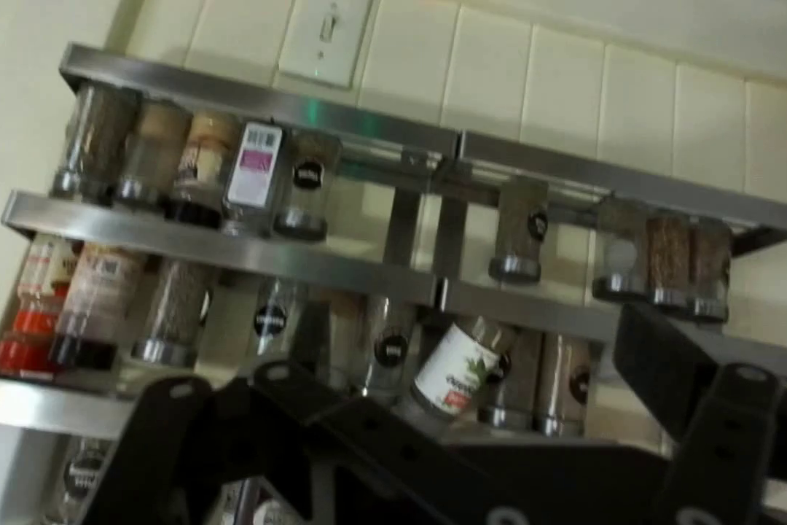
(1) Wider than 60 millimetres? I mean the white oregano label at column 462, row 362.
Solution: No
